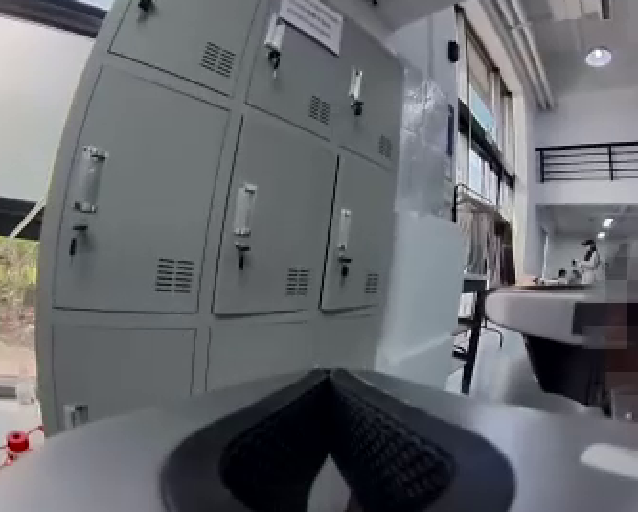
The lockers at 223,206 and the spot at pixel 77,186: which is further from the camera?
Options: the spot at pixel 77,186 | the lockers at 223,206
Answer:
the lockers at 223,206
camera to the spot at pixel 449,300 distance pls
Options: 185.1 centimetres | 51.0 centimetres | 120.5 centimetres | 78.4 centimetres
Answer:
120.5 centimetres
how far away is the spot at pixel 489,338 from the spot at pixel 150,328
Options: 169.3 centimetres | 244.1 centimetres | 507.1 centimetres | 351.8 centimetres
Answer:
351.8 centimetres
At what distance from the camera does the spot at pixel 489,338 appear?
Options: 2675.9 centimetres | 1294.5 centimetres | 302.9 centimetres | 626.2 centimetres
Answer:
302.9 centimetres
What's the camera's distance to the spot at pixel 150,328?
Options: 75.5 centimetres | 49.6 centimetres
Answer:
49.6 centimetres
Please tell me the depth of the spot at pixel 376,234 as seen from the camera.
Options: 90.3 centimetres | 126.7 centimetres | 249.5 centimetres | 177.8 centimetres
Answer:
90.3 centimetres
Which is further off, the spot at pixel 136,384 or the spot at pixel 288,56?
Options: the spot at pixel 288,56 | the spot at pixel 136,384
Answer:
the spot at pixel 288,56
